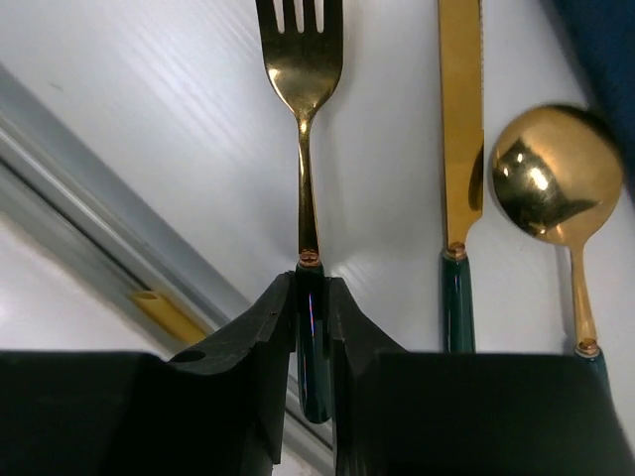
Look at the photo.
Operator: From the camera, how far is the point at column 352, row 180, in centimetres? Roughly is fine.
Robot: 14 cm
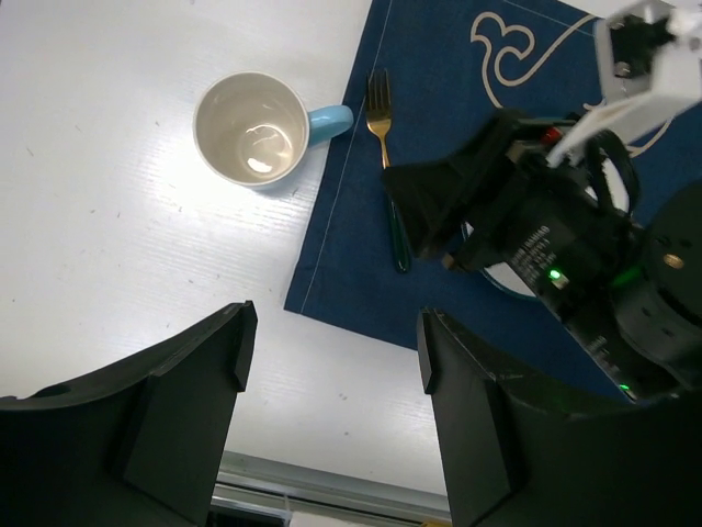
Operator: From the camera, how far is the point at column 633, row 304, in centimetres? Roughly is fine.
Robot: 16 cm
